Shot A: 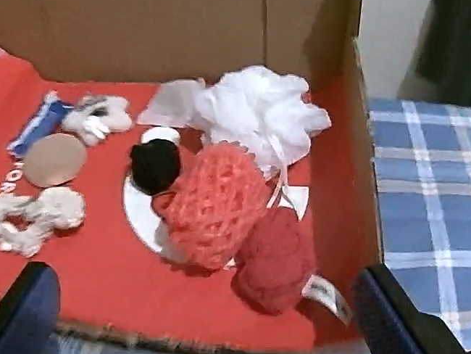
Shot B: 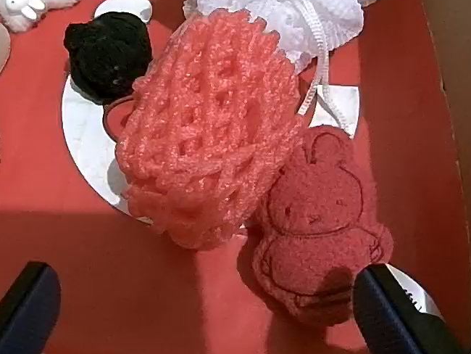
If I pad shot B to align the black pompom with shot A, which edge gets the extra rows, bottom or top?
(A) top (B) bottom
(A)
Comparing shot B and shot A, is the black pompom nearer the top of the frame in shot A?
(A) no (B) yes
(A)
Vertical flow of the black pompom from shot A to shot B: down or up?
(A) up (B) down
(A)
